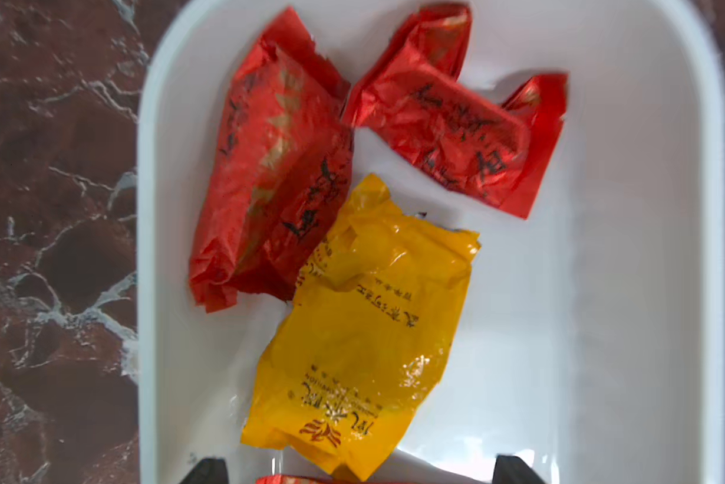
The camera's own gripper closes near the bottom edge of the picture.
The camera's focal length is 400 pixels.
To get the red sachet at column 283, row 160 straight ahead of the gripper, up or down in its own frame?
up

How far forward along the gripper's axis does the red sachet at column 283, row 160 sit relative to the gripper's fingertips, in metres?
0.067

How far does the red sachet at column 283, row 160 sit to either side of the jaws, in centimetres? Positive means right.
-2.5

